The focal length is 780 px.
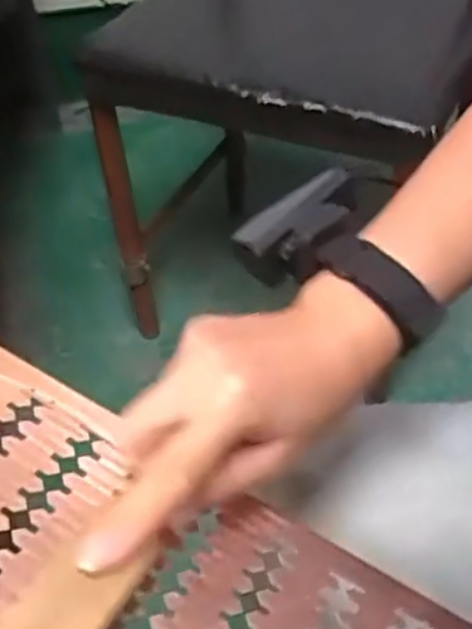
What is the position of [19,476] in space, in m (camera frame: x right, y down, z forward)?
(-0.092, 0.068, 0.348)

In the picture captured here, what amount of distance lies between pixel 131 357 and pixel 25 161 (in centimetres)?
41.5

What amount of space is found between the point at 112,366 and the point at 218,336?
71.1 cm

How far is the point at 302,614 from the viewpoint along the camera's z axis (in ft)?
1.099

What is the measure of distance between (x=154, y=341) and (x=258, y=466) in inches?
29.21

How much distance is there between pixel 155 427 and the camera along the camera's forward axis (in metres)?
0.333

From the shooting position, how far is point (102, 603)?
0.288 m

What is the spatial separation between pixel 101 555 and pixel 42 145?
110.2 centimetres

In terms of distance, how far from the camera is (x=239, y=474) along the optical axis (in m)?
0.329

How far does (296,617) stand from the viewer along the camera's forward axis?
33.4 centimetres

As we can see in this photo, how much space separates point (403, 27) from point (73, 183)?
0.614 meters

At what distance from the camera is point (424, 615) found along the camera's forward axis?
34.5cm

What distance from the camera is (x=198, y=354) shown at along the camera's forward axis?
343 millimetres

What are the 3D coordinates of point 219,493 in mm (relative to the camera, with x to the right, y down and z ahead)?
(-6, 72, 325)

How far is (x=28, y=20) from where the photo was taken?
1293 millimetres

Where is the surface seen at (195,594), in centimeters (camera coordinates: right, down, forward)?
(-1.6, 11.3, 33.1)

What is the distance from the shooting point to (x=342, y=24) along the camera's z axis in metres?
0.911

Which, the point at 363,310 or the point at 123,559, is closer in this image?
the point at 123,559

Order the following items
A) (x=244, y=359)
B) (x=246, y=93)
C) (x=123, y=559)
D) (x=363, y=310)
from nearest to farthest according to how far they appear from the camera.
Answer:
(x=123, y=559)
(x=244, y=359)
(x=363, y=310)
(x=246, y=93)

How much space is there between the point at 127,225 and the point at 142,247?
4.5 centimetres

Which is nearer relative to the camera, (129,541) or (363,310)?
(129,541)

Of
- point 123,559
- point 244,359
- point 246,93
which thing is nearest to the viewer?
point 123,559

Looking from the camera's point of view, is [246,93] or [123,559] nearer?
[123,559]
